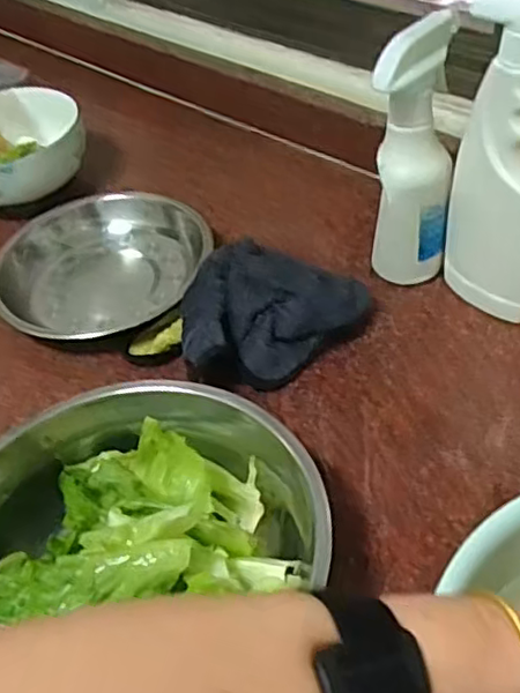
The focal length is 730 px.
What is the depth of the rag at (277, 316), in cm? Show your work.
Opposite edges: (180, 308), (374, 308)
Physical size ≈ 15.1 cm
Size in the image = 374 - 180 = 194 px
Distance = focal length × physical size / size in the image = 730 × 15.1 / 194 = 56.8 cm
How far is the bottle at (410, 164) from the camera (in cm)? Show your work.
Opposite edges: (420, 18), (408, 286)
Physical size ≈ 20.6 cm
Size in the image = √((420 - 408)² + (286 - 18)²) = 268 px
Distance = focal length × physical size / size in the image = 730 × 20.6 / 268 = 56.1 cm
